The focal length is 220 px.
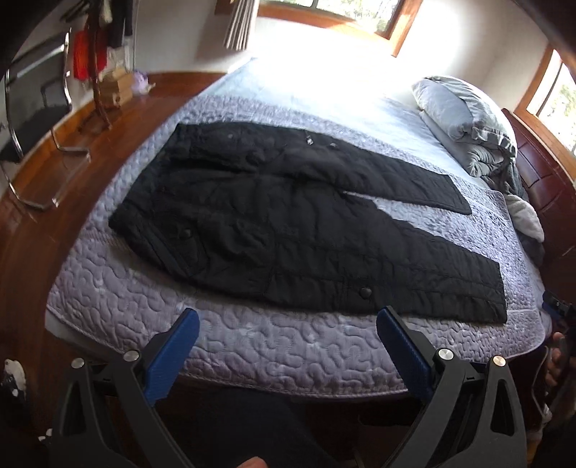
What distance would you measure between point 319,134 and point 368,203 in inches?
8.16

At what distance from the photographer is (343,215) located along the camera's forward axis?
1.108 ft

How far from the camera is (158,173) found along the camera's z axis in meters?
0.285

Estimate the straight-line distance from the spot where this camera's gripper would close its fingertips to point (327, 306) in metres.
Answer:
0.154

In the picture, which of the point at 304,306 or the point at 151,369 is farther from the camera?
the point at 304,306

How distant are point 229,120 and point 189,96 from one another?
150.6cm

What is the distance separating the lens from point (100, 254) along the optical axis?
232 millimetres

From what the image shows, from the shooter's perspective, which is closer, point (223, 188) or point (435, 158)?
point (223, 188)

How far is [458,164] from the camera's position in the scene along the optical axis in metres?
0.750

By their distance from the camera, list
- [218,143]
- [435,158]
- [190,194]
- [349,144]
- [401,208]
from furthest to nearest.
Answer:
[435,158]
[349,144]
[401,208]
[218,143]
[190,194]

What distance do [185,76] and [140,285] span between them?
231.9cm

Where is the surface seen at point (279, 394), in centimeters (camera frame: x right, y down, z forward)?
(-0.9, 18.1, 22.6)

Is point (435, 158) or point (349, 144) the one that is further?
point (435, 158)

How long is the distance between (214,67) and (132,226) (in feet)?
7.021

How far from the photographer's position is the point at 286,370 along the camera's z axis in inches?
9.07

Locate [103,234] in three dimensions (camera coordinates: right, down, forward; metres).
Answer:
(-0.273, -0.017, 0.244)

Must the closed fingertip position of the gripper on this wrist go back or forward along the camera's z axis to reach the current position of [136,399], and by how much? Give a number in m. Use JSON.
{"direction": "back", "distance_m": 0.086}

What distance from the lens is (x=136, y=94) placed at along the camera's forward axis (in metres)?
1.349

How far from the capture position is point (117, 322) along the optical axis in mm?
198

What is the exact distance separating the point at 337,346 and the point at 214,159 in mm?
330

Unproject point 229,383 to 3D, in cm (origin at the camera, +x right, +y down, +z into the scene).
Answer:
(-6.7, 16.0, 21.4)

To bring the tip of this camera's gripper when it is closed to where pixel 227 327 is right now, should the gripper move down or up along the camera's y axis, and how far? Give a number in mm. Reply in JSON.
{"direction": "down", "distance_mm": 60}

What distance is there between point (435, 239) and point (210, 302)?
1.422 ft

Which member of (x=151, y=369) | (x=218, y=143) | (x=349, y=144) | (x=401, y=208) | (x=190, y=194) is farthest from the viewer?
(x=349, y=144)

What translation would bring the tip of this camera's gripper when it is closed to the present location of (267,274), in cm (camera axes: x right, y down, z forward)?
(-2.3, 0.0, 13.2)

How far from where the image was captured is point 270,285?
0.850 ft

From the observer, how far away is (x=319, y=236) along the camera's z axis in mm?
304
